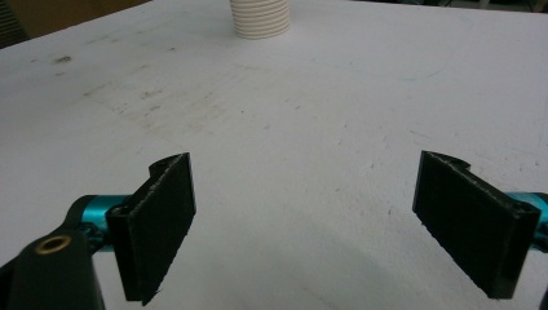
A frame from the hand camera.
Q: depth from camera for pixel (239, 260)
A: 131 mm.
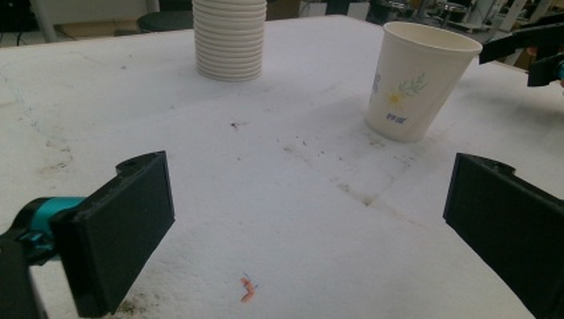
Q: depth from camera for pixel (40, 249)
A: 61 mm.
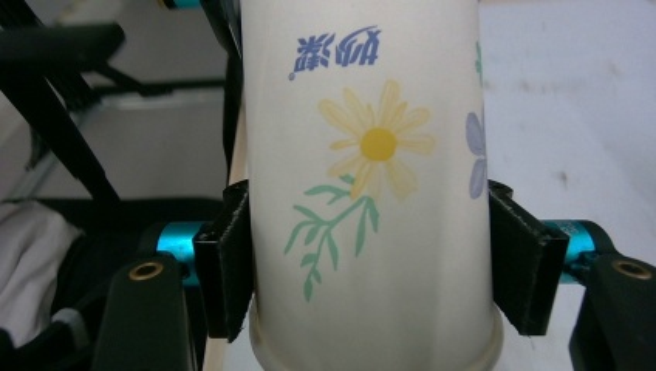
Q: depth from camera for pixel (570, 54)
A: 364 mm.
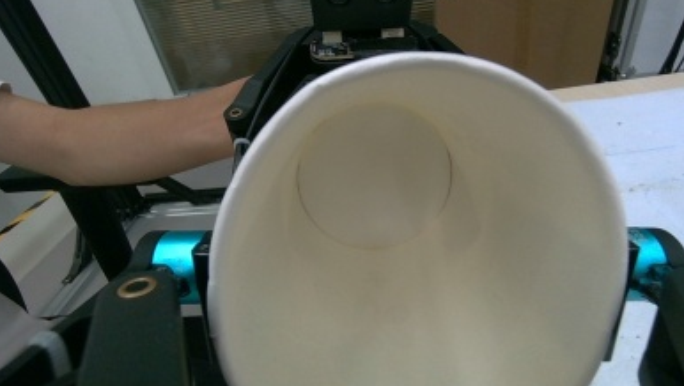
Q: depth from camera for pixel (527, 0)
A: 1558 mm.
